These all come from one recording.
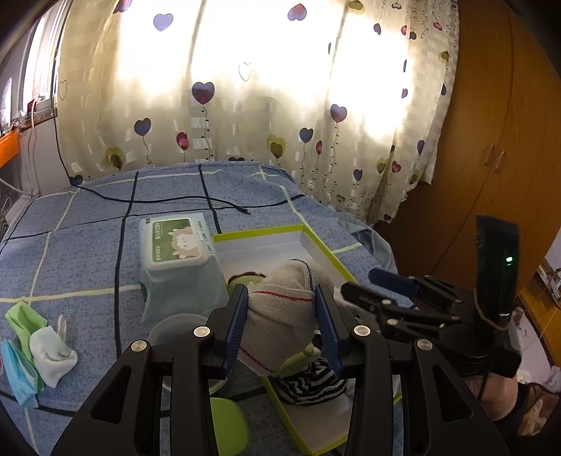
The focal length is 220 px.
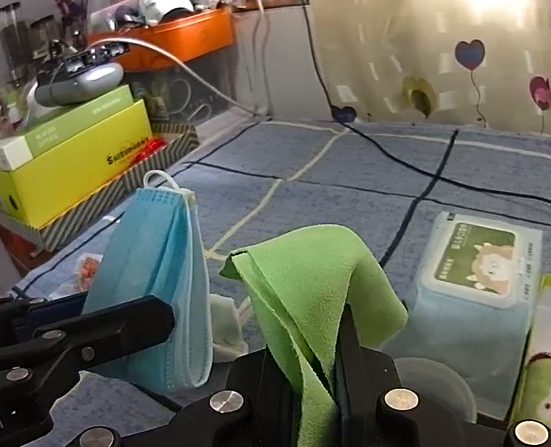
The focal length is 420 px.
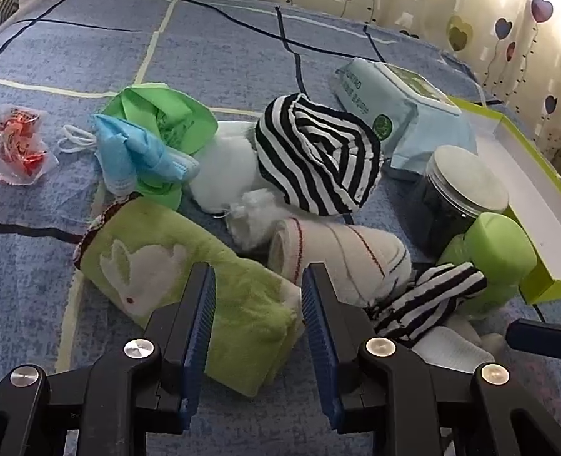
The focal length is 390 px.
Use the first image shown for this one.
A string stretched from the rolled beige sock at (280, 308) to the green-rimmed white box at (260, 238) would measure 8.5 inches.
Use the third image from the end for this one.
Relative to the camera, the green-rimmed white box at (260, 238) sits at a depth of 12.8 inches.
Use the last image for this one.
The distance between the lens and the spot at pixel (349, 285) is 7.6 inches.
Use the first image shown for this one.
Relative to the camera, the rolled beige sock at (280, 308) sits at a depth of 4.4 inches.
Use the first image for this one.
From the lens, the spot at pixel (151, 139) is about 17.0 inches away.
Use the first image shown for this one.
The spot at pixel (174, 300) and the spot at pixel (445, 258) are 39.4 inches apart.
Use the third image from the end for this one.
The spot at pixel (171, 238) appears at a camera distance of 8.4 inches.
